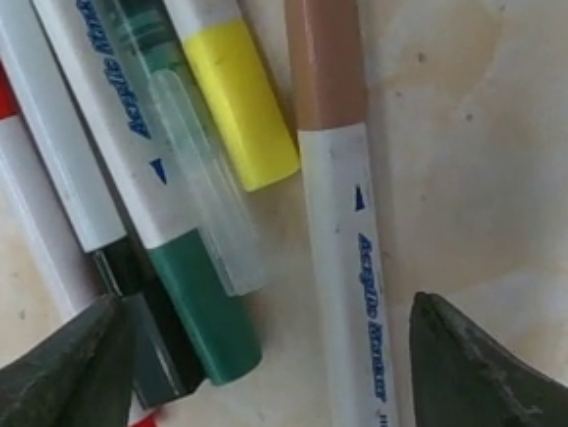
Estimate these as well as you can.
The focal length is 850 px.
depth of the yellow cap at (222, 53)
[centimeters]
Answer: around 15.4 centimeters
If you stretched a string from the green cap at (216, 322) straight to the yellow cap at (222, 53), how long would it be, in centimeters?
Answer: around 5.1 centimeters
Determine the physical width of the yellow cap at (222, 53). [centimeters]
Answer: around 1.2 centimeters
